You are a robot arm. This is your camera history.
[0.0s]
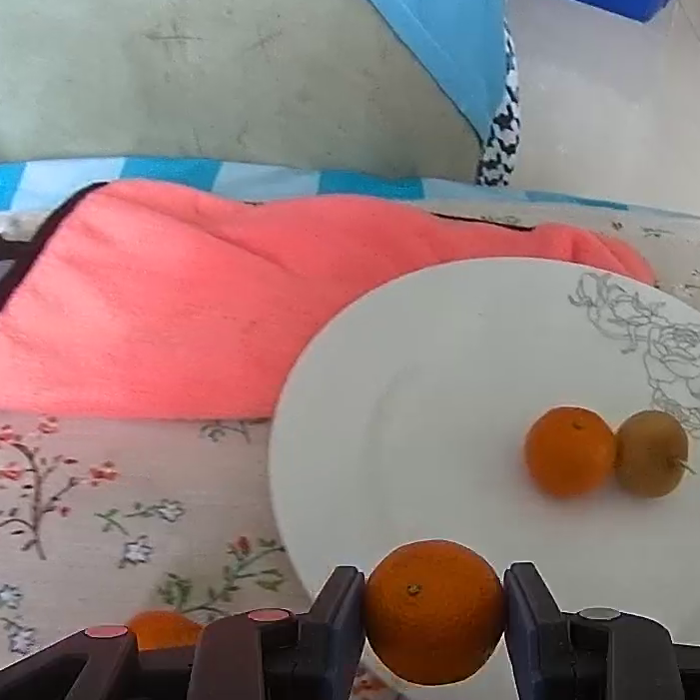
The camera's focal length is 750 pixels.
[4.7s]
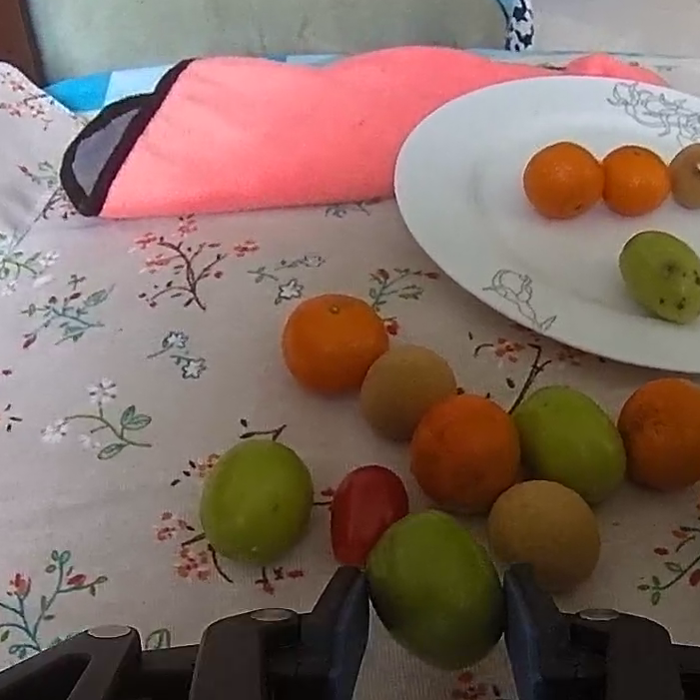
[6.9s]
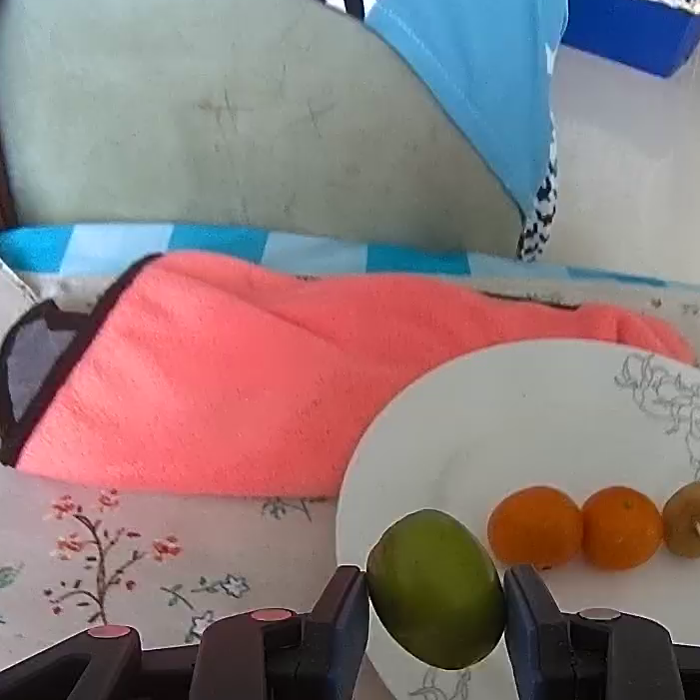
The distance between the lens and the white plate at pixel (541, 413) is 12.0 in.
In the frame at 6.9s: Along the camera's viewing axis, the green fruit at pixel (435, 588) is 5.6 in out.
